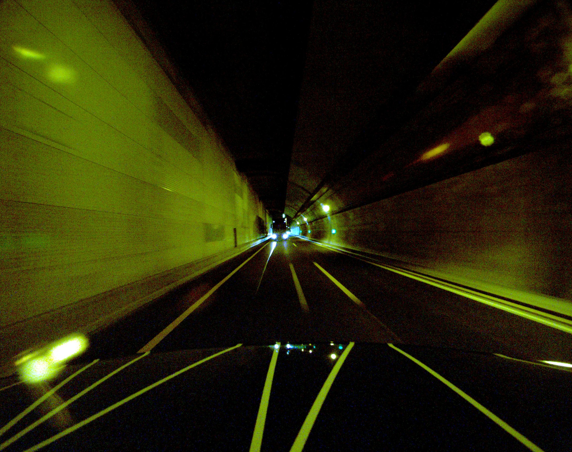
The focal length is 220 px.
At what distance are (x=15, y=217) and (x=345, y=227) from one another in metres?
18.5

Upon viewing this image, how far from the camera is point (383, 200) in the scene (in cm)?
1138

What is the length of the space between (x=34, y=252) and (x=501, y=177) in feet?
31.4

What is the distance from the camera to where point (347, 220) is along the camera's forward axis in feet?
59.4

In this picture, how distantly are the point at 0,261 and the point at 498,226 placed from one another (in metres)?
9.76

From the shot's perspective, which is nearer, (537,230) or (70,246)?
(70,246)

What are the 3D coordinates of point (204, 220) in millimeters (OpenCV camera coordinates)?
(-4159, -262, 10986)

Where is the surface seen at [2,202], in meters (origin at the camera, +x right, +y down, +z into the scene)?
(-3.94, -0.32, 2.91)

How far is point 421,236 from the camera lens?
881 centimetres

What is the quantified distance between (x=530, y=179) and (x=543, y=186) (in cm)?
27

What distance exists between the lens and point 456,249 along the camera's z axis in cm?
702

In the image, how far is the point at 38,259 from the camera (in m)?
3.29

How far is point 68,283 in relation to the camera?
3727 mm

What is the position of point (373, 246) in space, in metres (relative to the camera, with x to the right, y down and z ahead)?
(5.13, 1.25, 12.97)

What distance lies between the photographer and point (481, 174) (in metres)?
5.99

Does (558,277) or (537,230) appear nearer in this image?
(558,277)

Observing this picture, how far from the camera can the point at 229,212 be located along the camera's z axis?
16386mm

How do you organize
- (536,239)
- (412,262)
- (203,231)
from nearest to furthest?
1. (536,239)
2. (412,262)
3. (203,231)

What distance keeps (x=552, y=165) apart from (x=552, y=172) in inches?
5.6

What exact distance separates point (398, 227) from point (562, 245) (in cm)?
598

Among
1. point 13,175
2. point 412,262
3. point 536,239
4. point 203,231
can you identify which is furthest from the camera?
point 203,231

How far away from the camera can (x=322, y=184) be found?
17740 mm

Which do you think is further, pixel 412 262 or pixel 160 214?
pixel 412 262
